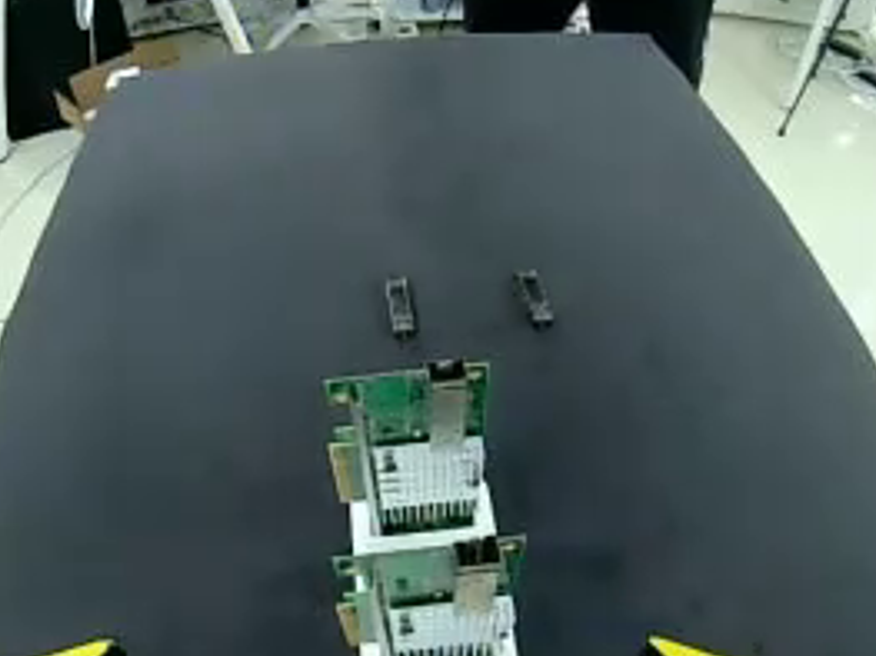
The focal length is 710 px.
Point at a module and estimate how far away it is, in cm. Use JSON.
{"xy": [434, 604], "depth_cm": 26.2}
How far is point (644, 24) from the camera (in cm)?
101.6
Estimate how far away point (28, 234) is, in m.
1.81
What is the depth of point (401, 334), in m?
0.48
